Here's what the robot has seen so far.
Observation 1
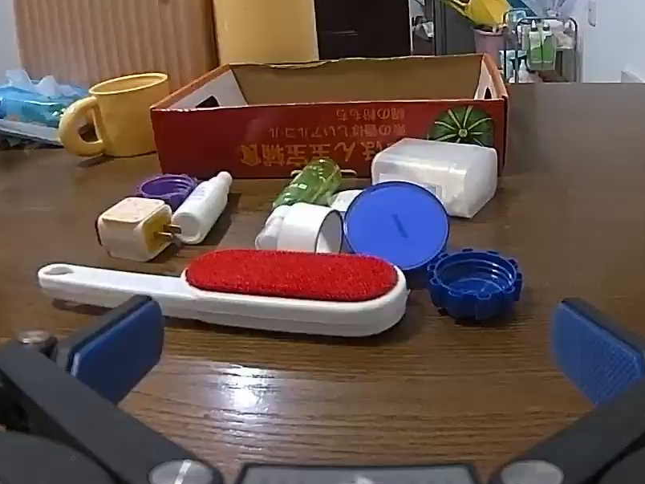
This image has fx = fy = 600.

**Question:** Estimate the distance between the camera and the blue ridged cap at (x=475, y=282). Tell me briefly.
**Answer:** Roughly 34.0 centimetres from the viewpoint.

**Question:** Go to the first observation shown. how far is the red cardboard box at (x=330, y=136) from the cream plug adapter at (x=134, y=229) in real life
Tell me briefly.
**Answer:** roughly 19.6 centimetres

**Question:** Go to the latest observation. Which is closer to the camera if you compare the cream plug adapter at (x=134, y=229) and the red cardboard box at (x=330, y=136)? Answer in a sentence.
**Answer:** The cream plug adapter sits closer.

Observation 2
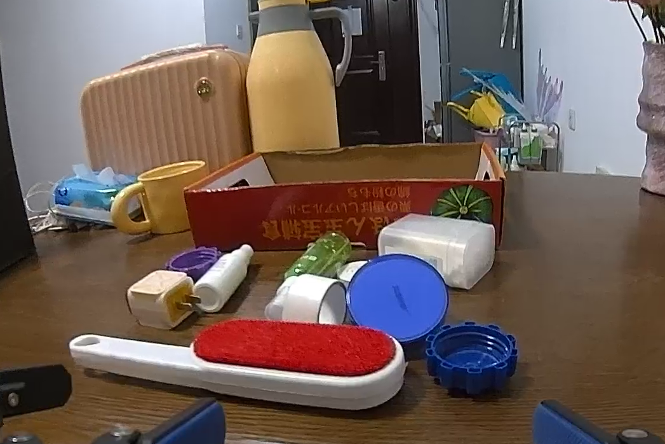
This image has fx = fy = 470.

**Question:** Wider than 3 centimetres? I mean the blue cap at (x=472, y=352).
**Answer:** yes

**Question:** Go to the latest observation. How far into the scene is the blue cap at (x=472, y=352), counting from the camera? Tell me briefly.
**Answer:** Roughly 28.2 centimetres from the viewpoint.

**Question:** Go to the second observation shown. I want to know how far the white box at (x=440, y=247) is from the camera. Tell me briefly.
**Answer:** Around 37.3 centimetres.

